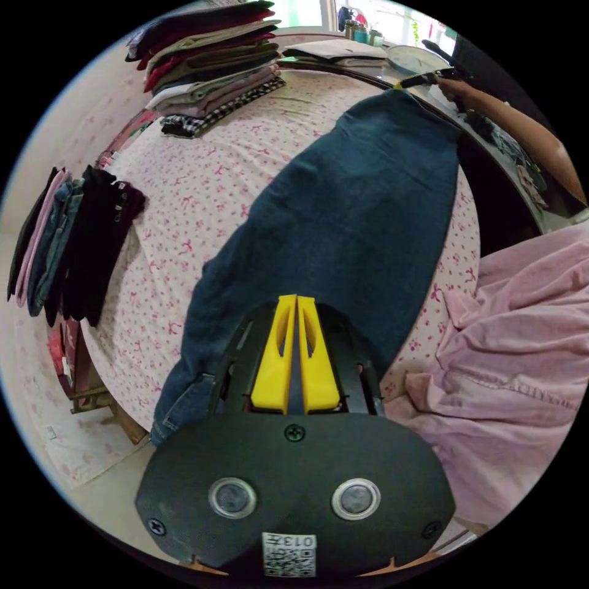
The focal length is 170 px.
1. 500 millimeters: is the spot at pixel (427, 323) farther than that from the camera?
Nope.
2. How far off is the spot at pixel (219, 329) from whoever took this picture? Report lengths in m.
0.198 meters.
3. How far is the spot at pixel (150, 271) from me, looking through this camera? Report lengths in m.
0.266 meters.
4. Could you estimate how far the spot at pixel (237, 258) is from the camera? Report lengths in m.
0.193 meters.
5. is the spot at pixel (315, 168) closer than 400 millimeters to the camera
Yep.
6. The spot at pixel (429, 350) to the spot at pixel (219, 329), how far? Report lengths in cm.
30.1 centimeters.
